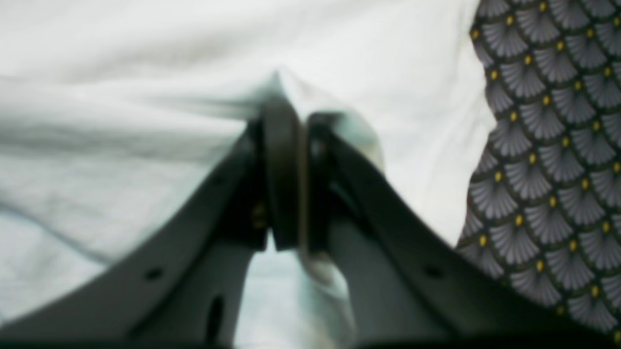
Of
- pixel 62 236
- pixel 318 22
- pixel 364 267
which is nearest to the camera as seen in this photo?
pixel 364 267

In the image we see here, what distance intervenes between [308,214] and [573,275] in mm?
199

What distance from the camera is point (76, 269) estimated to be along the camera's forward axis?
14.3 centimetres

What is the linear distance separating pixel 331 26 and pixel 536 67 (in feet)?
0.45

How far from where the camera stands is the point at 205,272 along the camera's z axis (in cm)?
6.6

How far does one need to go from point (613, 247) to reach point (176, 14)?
0.29 meters

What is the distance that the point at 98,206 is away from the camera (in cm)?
14.2

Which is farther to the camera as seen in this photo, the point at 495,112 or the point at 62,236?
the point at 495,112

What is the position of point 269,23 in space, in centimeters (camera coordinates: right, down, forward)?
(-2.2, -8.0, 17.8)

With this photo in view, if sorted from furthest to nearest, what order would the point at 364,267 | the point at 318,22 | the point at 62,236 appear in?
the point at 318,22, the point at 62,236, the point at 364,267

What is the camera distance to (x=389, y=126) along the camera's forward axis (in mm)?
186

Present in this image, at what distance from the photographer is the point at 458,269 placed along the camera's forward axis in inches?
2.46

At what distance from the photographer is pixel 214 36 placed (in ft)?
0.56

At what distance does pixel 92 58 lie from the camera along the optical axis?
160 millimetres

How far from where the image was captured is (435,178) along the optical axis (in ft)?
0.62

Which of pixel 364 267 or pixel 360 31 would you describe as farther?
pixel 360 31

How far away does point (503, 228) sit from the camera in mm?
206

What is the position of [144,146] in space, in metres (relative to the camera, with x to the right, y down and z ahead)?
(-0.069, -0.012, 0.142)

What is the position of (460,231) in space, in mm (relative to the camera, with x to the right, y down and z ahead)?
(80, 30, 190)

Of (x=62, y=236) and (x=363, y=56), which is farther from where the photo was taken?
(x=363, y=56)

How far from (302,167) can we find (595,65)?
242mm

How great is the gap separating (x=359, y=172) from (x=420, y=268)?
0.03m
